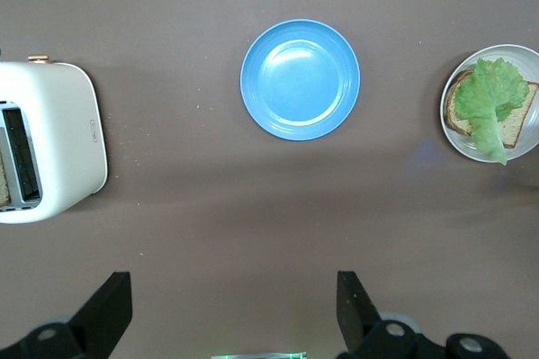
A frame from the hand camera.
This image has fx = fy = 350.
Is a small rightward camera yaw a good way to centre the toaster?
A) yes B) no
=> B
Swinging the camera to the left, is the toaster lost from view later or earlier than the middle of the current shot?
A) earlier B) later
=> B
